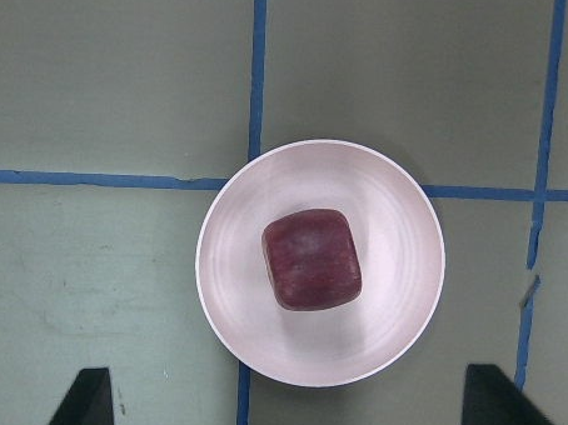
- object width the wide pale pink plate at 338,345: 0.194 meters
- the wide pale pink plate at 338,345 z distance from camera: 0.483 meters
